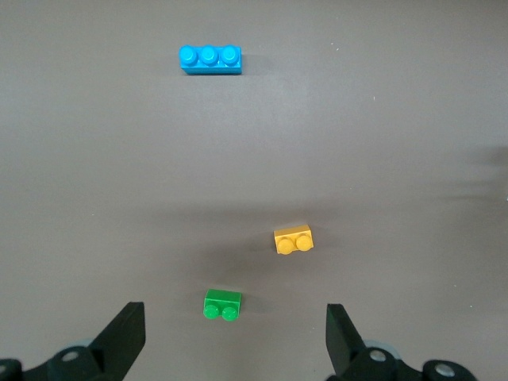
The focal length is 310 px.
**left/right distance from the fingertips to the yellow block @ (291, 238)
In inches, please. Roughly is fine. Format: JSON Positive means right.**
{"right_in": 3}

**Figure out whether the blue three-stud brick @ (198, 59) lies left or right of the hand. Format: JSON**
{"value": "left"}

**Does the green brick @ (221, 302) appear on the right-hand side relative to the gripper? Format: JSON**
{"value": false}

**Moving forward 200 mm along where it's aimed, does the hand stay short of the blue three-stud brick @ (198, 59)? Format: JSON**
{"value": true}

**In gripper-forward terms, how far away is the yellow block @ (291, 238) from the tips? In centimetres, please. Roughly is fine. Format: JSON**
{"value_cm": 35}

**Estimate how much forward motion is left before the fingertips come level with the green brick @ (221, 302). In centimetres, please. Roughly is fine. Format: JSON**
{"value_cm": 36}

